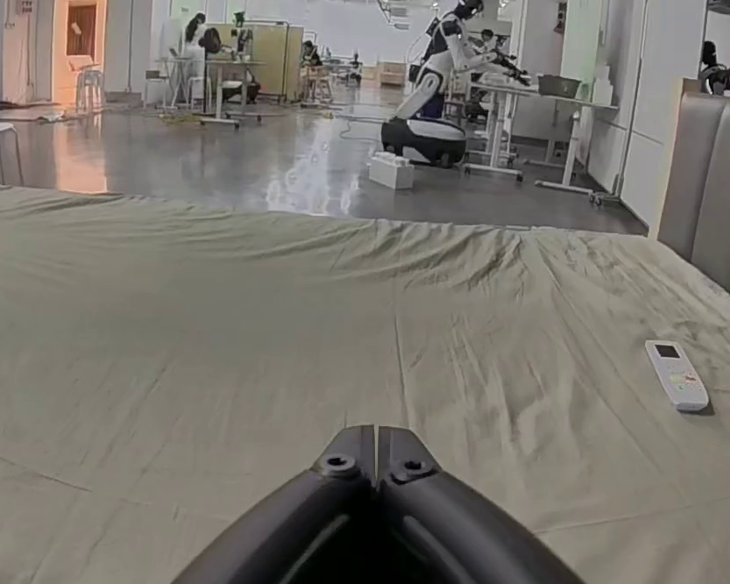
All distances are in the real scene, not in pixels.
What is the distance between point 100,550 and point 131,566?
0.028m

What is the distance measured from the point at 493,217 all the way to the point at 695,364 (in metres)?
2.361

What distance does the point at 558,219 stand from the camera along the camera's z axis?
2947mm

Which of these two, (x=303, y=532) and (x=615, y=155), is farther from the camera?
(x=615, y=155)

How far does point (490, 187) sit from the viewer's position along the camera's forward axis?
354.1cm

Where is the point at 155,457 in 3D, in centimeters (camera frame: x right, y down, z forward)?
(-17.8, 14.6, 39.4)

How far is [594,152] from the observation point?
381.1cm

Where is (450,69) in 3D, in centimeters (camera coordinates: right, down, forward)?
(69.1, -178.8, 371.1)

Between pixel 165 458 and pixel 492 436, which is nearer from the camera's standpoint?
pixel 165 458

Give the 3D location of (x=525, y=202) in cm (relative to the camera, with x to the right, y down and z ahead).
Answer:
(109.9, -59.8, 324.5)

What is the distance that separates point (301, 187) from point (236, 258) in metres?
2.565

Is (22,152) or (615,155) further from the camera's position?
(22,152)

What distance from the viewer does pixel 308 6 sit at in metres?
6.158

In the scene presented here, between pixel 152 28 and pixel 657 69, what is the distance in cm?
629.3

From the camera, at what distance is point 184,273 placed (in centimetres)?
72.3

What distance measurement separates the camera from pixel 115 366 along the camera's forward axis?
496 millimetres

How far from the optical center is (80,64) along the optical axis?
244.03 inches

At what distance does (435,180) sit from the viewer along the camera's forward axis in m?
3.602

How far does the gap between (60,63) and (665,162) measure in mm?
7929

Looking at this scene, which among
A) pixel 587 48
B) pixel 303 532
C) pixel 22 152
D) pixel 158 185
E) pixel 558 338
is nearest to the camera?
pixel 303 532

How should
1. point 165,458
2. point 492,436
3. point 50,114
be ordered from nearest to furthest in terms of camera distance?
point 165,458 < point 492,436 < point 50,114

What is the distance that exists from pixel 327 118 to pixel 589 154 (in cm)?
335.6

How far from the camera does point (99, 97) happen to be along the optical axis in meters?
5.898
